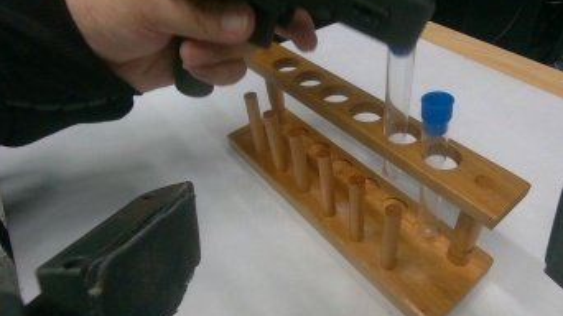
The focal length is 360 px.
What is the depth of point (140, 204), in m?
0.075
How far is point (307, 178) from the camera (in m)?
0.272
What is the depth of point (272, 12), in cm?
16.5
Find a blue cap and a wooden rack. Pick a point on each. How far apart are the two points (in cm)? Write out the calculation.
Blue cap: at (437, 101), depth ≈ 18.0 cm
Wooden rack: at (423, 272), depth ≈ 22.9 cm
Difference in the image plane ≈ 10.0 cm
Depth difference = 22.9 - 18.0 = 4.9 cm
Total distance = √(difference in the image plane² + depth difference²) = √(10.0² + 4.9²) = 11.1 cm
